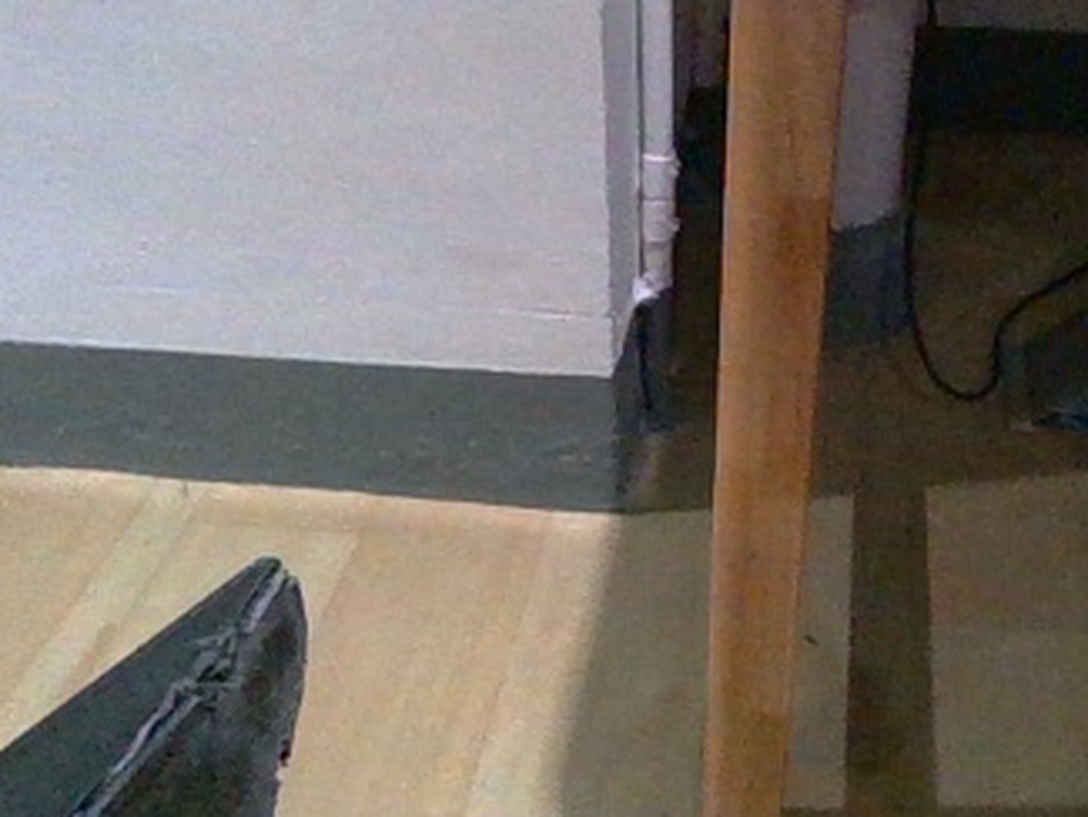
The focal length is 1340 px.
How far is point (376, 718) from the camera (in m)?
0.775
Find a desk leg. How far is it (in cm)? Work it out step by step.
Pixel: (774, 373)
Endpoints: (726, 196), (830, 203)
Size in the image = √((830 − 726)² + (203 − 196)²) = 104 px
Actual size ≈ 3.6 cm
Distance from the camera = focal length × actual size / size in the image = 1340 × 3.6 / 104 = 46.4 cm
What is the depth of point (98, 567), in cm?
88.3
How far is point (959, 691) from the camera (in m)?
0.789
